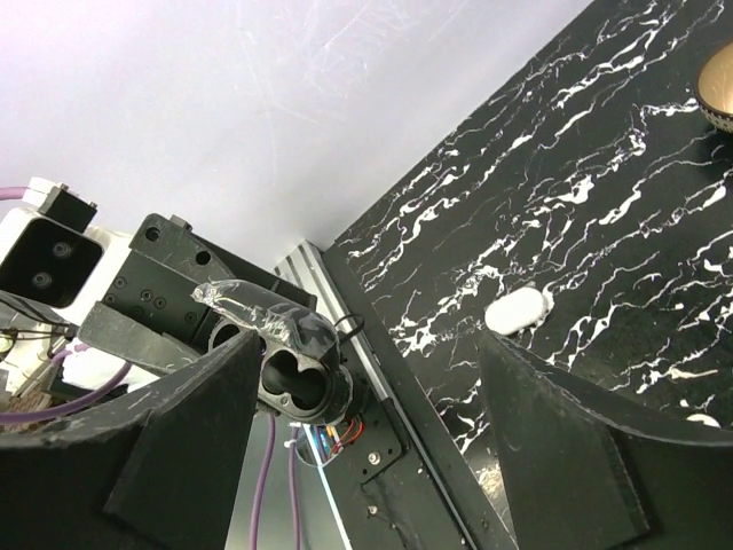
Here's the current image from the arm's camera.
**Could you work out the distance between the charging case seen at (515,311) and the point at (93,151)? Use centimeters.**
55 centimeters

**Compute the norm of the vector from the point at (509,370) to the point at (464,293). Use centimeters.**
45 centimeters

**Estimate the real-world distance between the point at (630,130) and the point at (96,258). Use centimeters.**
56 centimeters

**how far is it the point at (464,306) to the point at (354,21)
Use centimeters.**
39 centimeters

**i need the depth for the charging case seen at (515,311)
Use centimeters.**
49 centimeters

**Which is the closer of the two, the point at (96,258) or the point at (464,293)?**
The point at (96,258)

